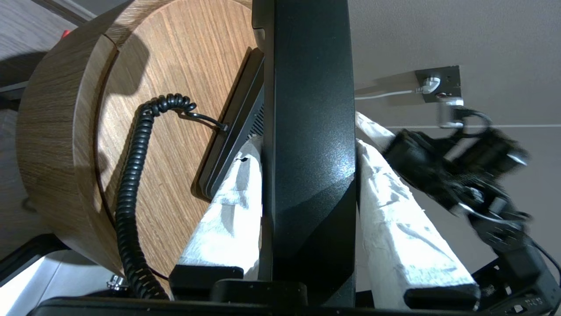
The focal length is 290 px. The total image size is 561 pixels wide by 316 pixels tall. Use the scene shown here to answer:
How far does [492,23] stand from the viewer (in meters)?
0.500

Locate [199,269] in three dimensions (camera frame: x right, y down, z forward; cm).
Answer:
(-1.8, 2.4, 6.3)

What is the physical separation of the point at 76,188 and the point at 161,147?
8.3cm

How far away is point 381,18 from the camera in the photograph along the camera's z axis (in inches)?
20.18

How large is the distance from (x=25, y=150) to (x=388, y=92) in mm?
778

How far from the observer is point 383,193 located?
0.083 meters

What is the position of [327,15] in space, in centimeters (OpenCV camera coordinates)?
(1.6, -5.4, 10.4)

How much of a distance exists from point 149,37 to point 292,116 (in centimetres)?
26.1

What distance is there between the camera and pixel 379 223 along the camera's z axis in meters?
0.076

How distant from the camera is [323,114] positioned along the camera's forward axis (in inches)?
3.83

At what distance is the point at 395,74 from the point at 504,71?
0.228 metres

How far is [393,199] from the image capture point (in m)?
0.080

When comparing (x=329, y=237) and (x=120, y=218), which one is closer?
(x=329, y=237)

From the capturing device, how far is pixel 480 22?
19.63 inches

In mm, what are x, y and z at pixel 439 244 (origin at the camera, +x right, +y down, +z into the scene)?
(37, 20, 68)

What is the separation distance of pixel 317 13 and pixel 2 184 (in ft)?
2.683

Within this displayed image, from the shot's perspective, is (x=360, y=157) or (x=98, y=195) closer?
(x=360, y=157)

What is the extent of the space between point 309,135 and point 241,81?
0.294 m

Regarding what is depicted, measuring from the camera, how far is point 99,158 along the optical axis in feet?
0.821

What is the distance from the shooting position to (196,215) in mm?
327

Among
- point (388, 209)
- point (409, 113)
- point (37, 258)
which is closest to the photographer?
point (388, 209)

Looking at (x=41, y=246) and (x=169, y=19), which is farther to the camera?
(x=41, y=246)

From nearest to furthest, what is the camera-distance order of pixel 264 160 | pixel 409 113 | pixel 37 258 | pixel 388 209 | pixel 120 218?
1. pixel 388 209
2. pixel 264 160
3. pixel 120 218
4. pixel 37 258
5. pixel 409 113
